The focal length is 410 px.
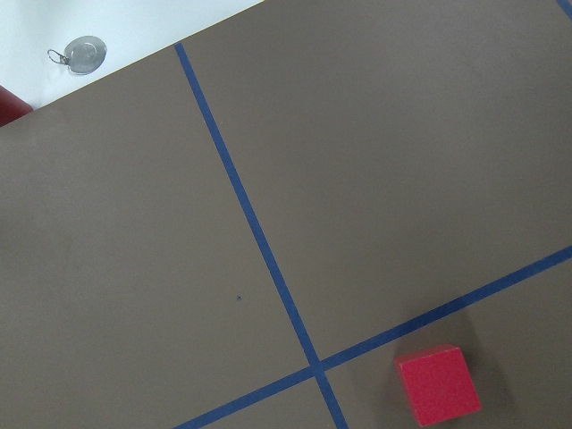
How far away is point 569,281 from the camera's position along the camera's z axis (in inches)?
15.09

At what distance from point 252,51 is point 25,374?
0.430m

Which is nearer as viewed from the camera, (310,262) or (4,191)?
(310,262)

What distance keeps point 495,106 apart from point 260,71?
257 mm

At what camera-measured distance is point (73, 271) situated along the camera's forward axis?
17.73 inches

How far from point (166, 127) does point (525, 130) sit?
1.261ft

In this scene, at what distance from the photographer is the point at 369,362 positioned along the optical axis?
390 millimetres

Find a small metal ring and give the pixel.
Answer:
(86,54)

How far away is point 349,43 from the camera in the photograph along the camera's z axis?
0.470 metres

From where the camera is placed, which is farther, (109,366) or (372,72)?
(372,72)

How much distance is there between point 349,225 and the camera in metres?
0.422

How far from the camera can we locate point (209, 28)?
0.500m

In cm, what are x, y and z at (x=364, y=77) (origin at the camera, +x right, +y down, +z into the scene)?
(8.6, -15.3, 45.8)

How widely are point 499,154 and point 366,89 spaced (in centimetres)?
15.2

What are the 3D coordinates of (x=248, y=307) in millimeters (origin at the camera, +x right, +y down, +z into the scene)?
(-37, 91, 417)

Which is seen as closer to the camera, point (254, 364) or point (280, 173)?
point (254, 364)

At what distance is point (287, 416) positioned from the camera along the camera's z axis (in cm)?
38.9

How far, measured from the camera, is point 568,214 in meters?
0.397
